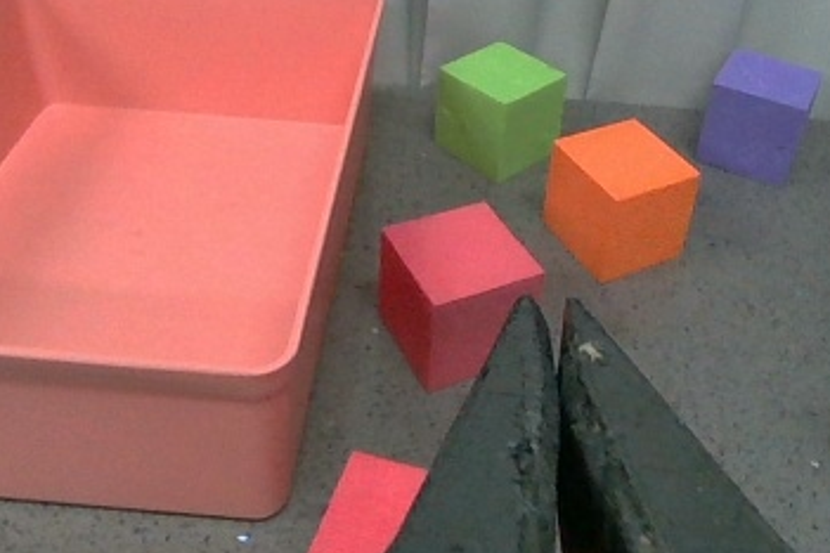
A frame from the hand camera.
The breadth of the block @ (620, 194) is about 3.7 inches.
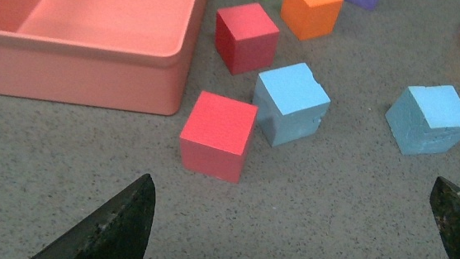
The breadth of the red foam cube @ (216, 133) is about 2.4 inches.
